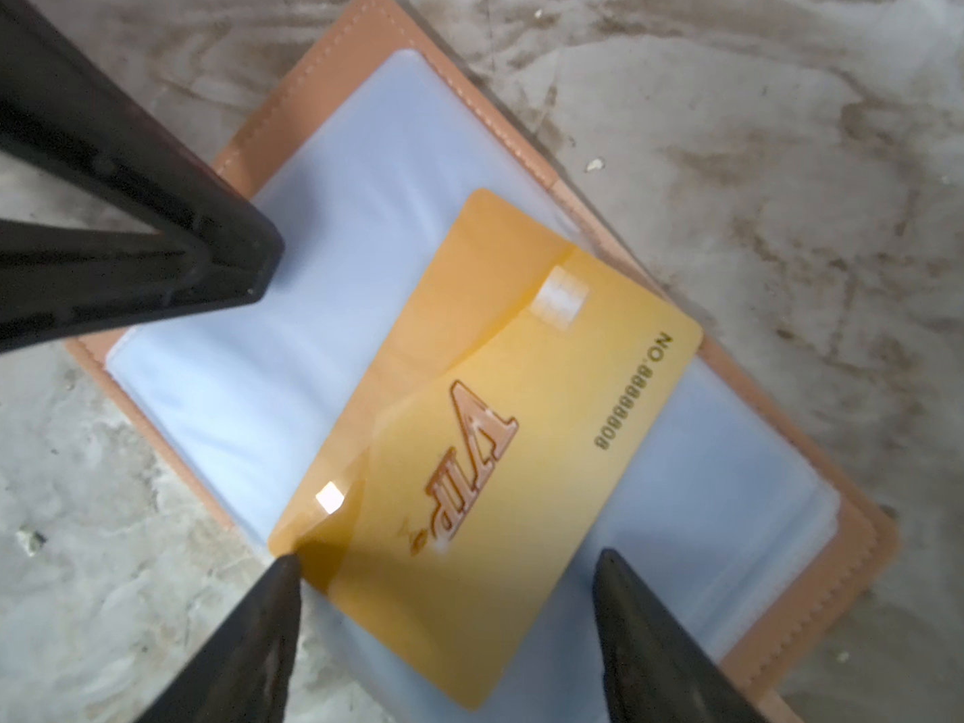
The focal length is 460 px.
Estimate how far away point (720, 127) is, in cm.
10.5
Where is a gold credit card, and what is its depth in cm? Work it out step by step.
Position in the image: (531, 362)
Edges: (368, 631), (593, 257)
Size in the image = √((593 − 368)² + (631 − 257)²) = 436 px
True size ≈ 8.5 cm
Distance = focal length × true size ÷ size in the image = 460 × 8.5 ÷ 436 = 9.0 cm
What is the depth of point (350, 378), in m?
0.097
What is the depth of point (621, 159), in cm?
10.6
